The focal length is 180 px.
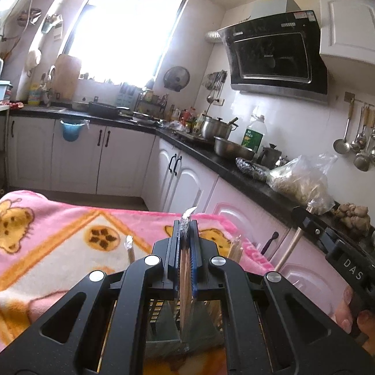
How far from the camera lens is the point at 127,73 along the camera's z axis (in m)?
1.525

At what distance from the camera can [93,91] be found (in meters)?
1.412

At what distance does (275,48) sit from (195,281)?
132.2 centimetres

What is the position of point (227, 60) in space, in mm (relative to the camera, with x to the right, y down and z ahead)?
(437, -1364, 1522)

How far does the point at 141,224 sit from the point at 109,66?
69.71 inches

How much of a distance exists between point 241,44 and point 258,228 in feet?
4.332

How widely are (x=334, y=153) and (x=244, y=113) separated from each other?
82.5cm

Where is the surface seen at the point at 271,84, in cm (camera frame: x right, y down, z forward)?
(60.0, -72.8, 100.5)

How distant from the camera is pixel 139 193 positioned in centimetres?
156.7

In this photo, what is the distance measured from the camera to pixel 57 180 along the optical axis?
1142 millimetres

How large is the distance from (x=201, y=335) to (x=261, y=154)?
99.7 cm

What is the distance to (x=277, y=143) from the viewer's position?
109.0cm

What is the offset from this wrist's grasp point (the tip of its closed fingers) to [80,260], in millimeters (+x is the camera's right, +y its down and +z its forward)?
(-216, 119, 167)

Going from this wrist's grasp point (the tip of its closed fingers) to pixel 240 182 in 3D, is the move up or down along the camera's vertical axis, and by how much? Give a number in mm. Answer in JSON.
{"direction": "up", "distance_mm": 52}

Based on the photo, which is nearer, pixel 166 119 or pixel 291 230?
pixel 291 230

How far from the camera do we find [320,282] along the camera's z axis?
351mm

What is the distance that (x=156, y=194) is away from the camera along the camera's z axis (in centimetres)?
132.5

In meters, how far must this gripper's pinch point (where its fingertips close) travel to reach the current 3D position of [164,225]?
0.407

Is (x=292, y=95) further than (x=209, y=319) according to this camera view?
Yes

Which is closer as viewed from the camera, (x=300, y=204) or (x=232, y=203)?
(x=300, y=204)

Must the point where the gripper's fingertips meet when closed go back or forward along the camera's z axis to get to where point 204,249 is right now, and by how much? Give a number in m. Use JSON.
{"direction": "back", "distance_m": 0.038}

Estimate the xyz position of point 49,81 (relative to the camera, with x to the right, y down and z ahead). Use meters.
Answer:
(-1.186, -0.910, 0.977)

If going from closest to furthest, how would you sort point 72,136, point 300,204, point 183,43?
point 300,204 → point 72,136 → point 183,43

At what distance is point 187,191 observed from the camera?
38.41 inches

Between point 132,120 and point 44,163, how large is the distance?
2.624ft

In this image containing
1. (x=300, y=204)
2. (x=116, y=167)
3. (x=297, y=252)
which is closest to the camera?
(x=297, y=252)

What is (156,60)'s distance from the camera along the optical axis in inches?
62.52
